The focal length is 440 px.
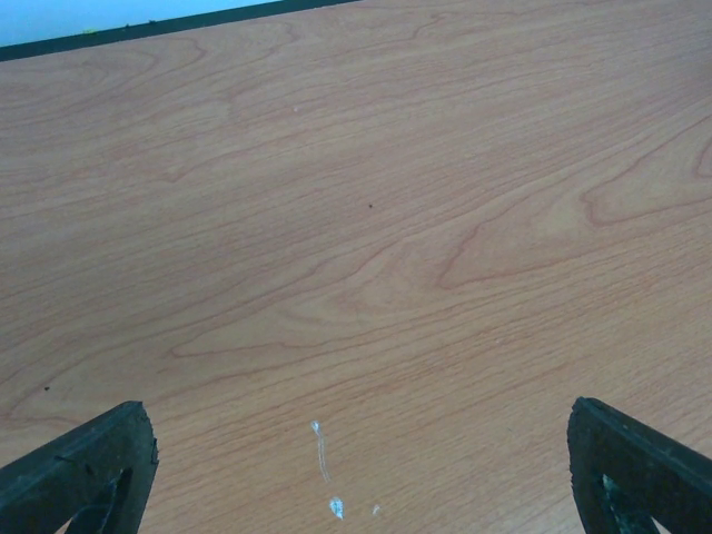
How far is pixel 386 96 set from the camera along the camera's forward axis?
0.898ft

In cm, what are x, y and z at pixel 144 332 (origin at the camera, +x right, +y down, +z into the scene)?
(-9.7, 3.0, 20.3)

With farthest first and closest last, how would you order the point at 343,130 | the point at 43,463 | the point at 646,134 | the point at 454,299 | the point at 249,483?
1. the point at 646,134
2. the point at 343,130
3. the point at 454,299
4. the point at 249,483
5. the point at 43,463

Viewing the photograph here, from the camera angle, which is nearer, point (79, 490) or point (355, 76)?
point (79, 490)

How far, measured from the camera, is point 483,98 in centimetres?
28.3

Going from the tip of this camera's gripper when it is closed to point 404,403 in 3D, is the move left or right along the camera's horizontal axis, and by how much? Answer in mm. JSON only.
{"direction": "right", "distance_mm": 23}

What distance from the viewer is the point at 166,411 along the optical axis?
191 mm

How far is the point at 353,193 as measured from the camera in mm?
244

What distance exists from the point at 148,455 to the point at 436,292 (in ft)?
0.536

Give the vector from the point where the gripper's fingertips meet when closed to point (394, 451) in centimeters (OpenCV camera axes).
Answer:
(1.8, 4.8, 10.1)

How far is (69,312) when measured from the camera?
0.662ft

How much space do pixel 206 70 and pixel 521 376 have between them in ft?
0.823

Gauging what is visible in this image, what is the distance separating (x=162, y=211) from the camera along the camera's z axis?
226 mm

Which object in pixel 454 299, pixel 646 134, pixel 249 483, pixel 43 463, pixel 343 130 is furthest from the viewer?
pixel 646 134

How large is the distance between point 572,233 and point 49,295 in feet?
0.910

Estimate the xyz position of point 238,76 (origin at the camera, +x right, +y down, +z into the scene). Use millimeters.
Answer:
(-70, -118, 266)

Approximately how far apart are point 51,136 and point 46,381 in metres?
0.133

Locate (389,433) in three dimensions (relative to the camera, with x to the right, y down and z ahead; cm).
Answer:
(1.7, 7.6, 19.9)

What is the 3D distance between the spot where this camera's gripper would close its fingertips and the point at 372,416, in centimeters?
11.1

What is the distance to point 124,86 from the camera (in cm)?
25.2

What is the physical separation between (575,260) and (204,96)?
236 mm

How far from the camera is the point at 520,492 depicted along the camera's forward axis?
0.643 feet

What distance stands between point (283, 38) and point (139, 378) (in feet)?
0.733

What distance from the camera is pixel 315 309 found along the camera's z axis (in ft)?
0.711

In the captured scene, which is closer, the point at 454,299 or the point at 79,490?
the point at 79,490

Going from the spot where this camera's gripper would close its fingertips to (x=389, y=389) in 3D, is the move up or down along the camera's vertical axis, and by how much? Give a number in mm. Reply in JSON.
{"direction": "down", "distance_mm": 23}

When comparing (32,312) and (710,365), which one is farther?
(710,365)
